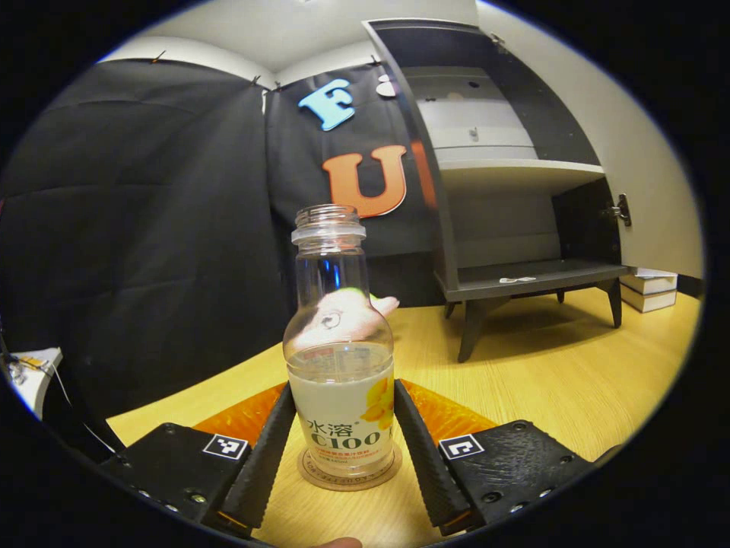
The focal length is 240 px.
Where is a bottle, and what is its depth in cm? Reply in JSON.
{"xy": [338, 341], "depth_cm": 10.9}
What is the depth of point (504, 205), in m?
0.469
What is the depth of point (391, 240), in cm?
74.2
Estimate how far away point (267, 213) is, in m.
0.827
